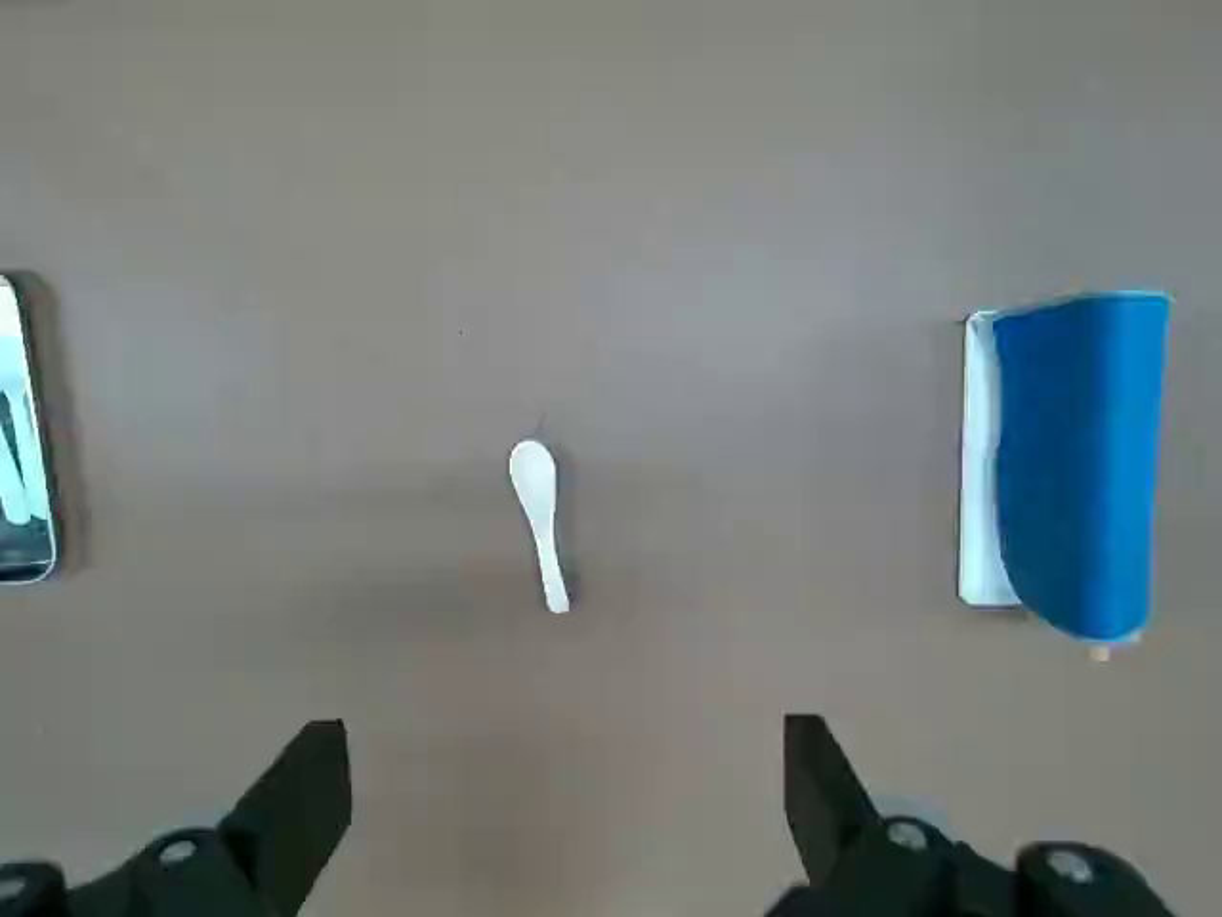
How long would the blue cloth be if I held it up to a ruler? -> 23.0 centimetres
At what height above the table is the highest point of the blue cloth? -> 14.1 centimetres
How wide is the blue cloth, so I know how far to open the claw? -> 11.9 centimetres
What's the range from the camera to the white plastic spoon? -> 59.7 centimetres
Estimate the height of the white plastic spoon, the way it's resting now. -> 1.8 centimetres
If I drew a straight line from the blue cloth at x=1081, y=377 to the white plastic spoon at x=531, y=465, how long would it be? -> 39.5 centimetres
